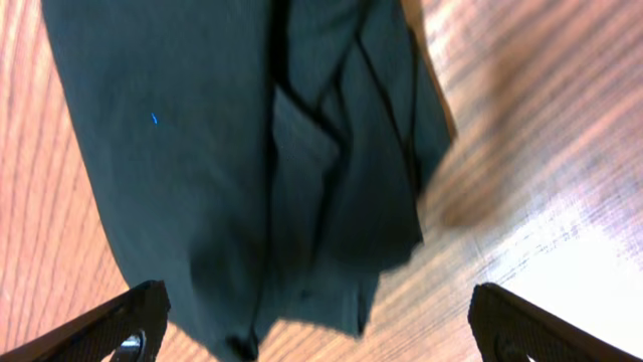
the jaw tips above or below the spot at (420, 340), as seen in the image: above
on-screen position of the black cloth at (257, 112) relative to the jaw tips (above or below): above
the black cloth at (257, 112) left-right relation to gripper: left
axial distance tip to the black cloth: 0.05 metres
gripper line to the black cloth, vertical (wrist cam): 0.04 metres up
